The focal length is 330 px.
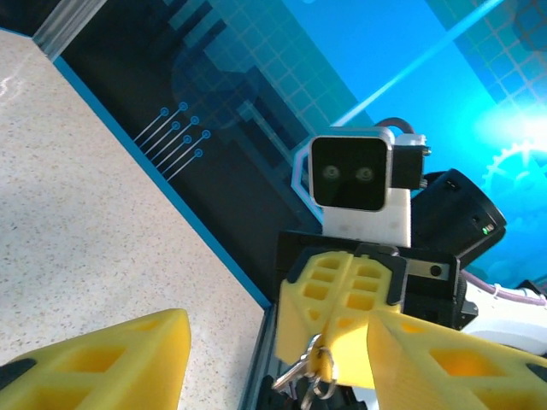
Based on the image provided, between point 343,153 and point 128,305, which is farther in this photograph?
point 128,305

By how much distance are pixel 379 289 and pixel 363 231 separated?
0.06m

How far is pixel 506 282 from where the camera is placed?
68.3 cm

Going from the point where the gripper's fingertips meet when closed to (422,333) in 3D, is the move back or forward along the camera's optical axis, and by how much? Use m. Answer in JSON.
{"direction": "back", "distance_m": 0.018}

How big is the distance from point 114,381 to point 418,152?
0.517 feet

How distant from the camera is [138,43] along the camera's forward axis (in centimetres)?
67.4

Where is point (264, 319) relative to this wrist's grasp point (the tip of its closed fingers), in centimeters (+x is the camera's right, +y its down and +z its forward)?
(-1.9, 20.1, 58.3)

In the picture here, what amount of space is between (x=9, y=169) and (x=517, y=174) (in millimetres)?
813

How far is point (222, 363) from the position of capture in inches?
19.49

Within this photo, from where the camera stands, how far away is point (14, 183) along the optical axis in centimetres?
39.7

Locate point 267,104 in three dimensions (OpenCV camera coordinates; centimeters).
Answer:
(-1.3, -20.2, 67.1)

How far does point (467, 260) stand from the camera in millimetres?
245

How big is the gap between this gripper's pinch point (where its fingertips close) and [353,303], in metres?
0.05

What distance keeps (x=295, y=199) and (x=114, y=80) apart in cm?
45.7

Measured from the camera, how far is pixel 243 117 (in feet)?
2.24

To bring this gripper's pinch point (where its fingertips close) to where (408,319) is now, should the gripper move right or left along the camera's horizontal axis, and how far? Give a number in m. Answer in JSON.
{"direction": "right", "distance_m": 0.032}

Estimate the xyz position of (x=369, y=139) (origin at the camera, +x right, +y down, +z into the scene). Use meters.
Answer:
(0.048, -0.033, 0.167)

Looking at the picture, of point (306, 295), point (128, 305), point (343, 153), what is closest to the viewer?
point (306, 295)

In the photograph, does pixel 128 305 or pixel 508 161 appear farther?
pixel 508 161

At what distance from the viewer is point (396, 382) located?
0.07m

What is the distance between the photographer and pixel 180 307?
1.630 feet

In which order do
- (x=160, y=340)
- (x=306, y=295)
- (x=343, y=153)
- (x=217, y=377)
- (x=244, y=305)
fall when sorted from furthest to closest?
(x=244, y=305), (x=217, y=377), (x=343, y=153), (x=306, y=295), (x=160, y=340)

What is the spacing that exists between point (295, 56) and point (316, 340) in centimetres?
62.4

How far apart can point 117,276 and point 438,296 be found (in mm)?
394

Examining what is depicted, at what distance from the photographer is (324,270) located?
0.15 m

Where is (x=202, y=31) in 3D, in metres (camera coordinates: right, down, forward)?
(-0.139, -0.343, 0.654)

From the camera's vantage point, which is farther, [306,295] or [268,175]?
[268,175]
